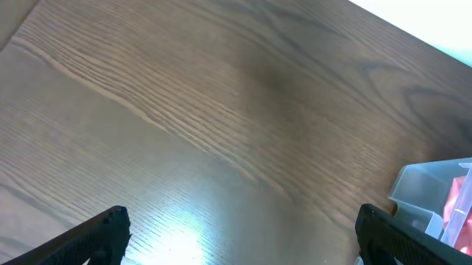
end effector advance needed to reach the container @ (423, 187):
22.7 cm
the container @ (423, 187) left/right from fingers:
right 29.3 cm
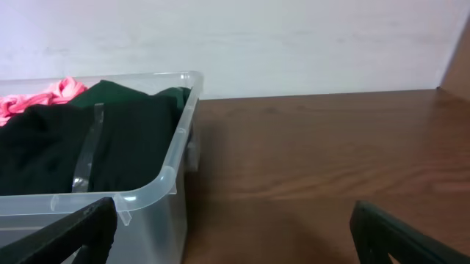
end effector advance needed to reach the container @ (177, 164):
9.4 cm
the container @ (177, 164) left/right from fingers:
left 4.6 cm
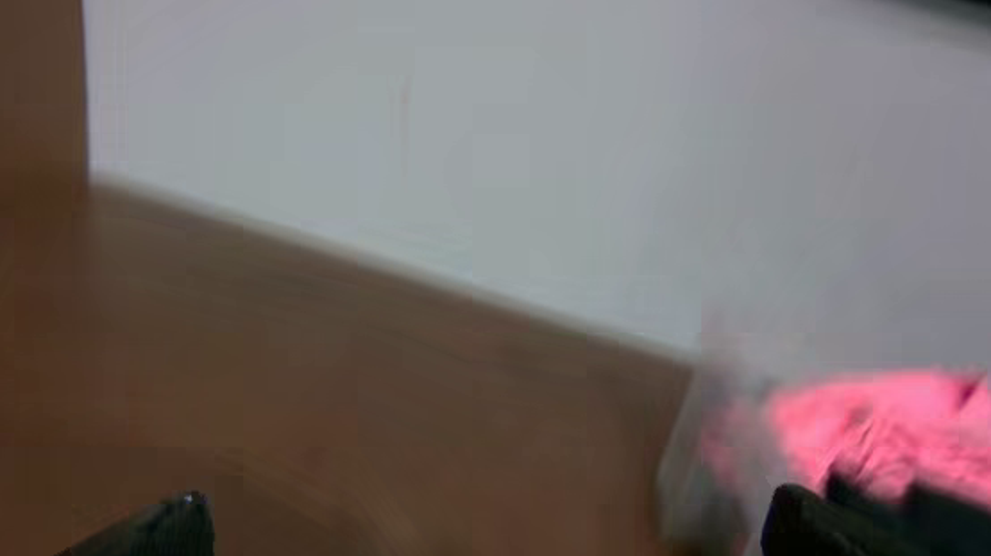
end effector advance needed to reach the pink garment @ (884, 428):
18.4 cm
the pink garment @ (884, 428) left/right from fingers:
right 22.5 cm
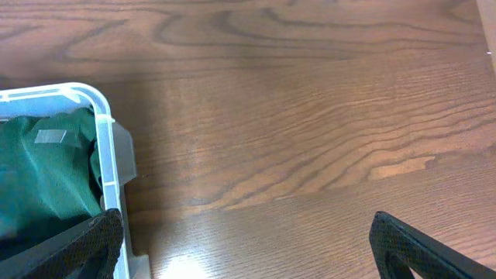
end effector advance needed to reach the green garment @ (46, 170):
10.5 cm
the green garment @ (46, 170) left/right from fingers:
left 16.7 cm
